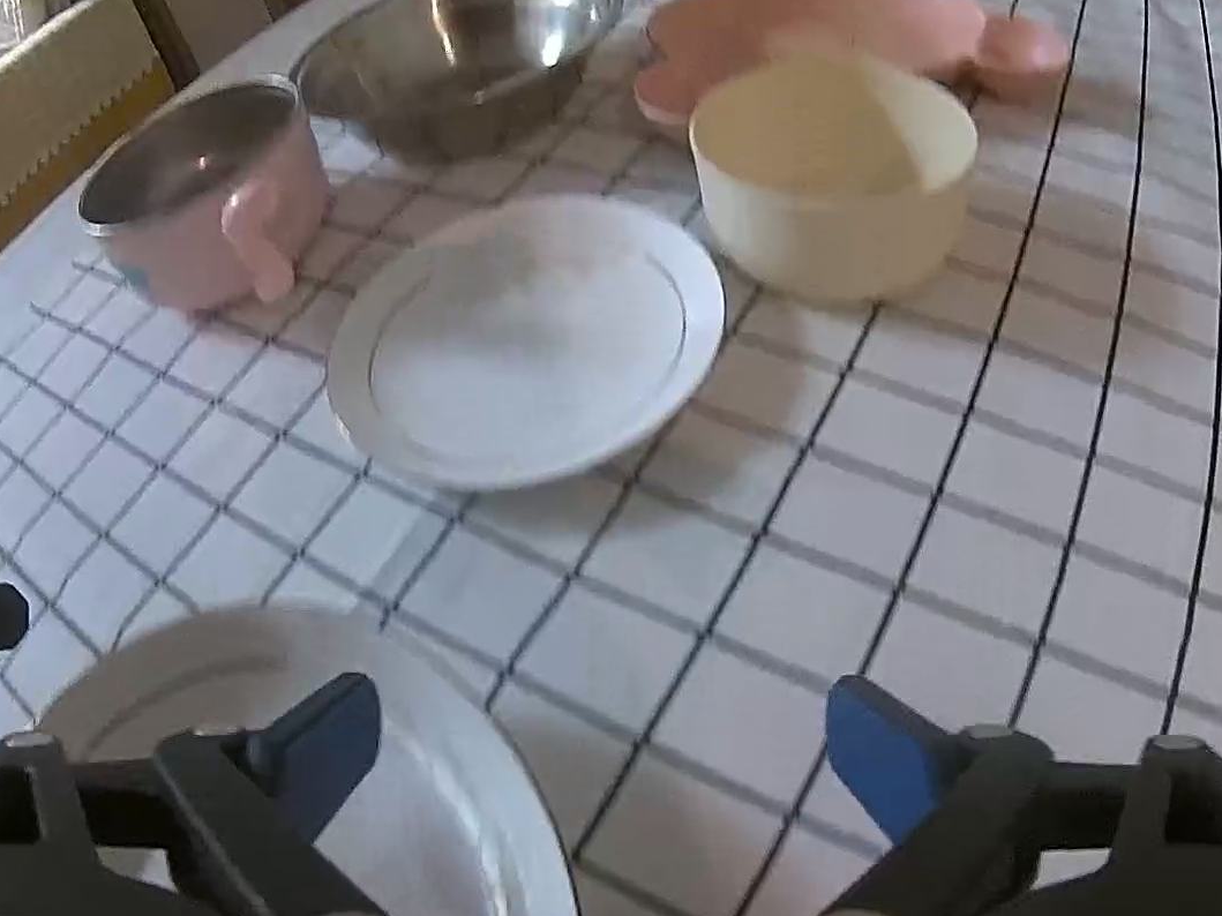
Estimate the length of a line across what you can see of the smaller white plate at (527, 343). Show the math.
True size ≈ 16.0 cm
Edge pixels: (343, 427), (711, 259)
Apparent size = √((711 − 343)² + (427 − 259)²) = 405 px
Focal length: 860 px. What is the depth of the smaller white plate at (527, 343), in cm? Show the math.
Depth = focal length × true size ÷ apparent size = 860 × 16.0 ÷ 405 = 34.0 cm
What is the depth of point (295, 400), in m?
0.35
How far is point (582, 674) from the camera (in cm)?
26.1
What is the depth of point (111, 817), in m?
0.08
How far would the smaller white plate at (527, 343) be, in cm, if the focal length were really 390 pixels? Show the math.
Depth = focal length × true size ÷ apparent size = 390 × 16.0 ÷ 405 = 15.4 cm
